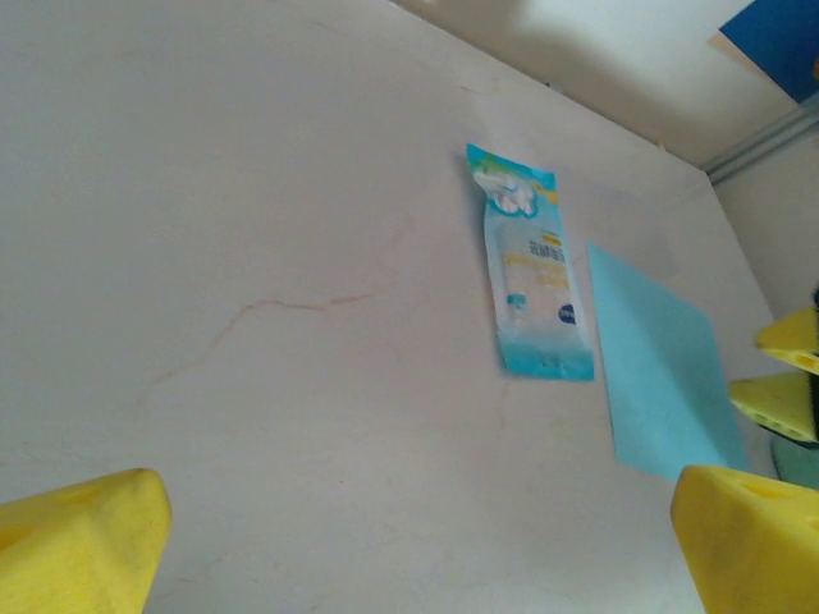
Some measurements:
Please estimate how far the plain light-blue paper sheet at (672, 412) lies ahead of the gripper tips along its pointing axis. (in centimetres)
26.6
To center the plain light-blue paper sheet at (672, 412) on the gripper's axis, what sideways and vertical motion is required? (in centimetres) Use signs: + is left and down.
(-21.3, 18.5)
